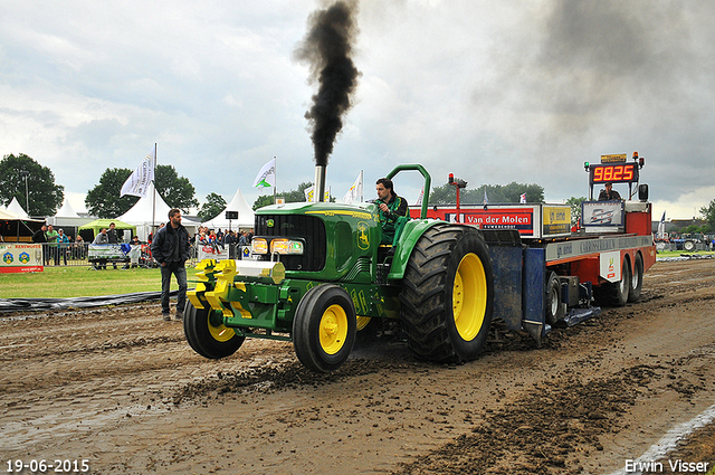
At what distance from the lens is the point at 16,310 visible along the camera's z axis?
926 cm

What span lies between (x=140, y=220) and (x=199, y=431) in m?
30.5

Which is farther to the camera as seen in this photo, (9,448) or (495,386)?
(495,386)

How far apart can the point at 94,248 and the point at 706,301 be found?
1812cm

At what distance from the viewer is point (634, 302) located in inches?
426

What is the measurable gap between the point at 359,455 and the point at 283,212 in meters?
2.41

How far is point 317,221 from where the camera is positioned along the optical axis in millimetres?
4992

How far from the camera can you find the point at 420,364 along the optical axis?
5523mm

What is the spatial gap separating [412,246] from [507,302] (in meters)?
1.98

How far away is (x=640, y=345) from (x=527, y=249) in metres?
1.74

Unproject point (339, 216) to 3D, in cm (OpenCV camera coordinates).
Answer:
(-17, -20, 510)

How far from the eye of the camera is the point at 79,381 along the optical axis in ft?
16.3

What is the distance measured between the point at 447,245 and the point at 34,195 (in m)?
81.3

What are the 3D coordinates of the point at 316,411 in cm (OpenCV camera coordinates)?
(-30, 129, 411)

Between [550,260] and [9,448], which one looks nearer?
[9,448]

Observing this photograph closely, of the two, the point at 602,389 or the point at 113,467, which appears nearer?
the point at 113,467

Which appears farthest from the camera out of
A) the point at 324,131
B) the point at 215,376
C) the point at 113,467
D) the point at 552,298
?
the point at 552,298

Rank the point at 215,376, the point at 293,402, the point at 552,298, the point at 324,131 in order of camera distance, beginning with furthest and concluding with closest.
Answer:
the point at 552,298 → the point at 324,131 → the point at 215,376 → the point at 293,402

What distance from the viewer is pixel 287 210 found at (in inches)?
198

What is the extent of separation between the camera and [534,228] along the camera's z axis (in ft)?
25.9

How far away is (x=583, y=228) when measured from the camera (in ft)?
39.2

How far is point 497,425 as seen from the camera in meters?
3.87

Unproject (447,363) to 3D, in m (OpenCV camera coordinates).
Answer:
(0.89, 1.26, 5.50)
